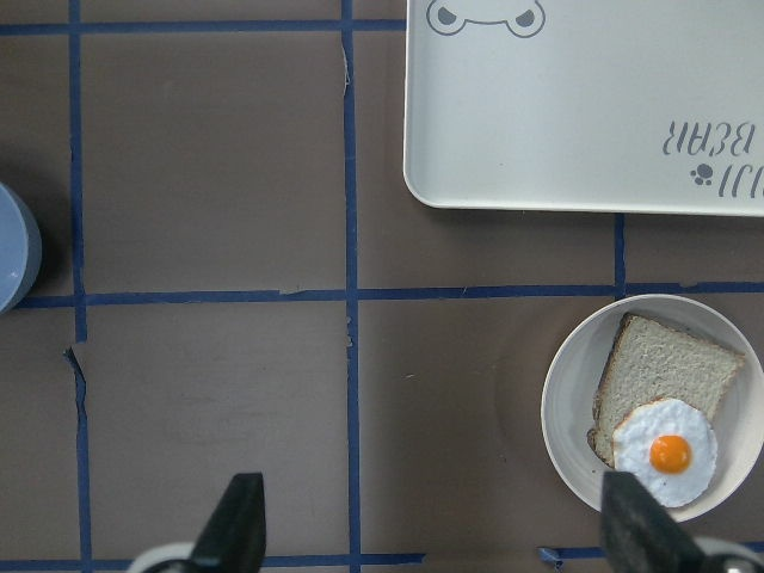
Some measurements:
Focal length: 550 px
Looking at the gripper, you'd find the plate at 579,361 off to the right in this shot.
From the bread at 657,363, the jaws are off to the left as seen in the photo.
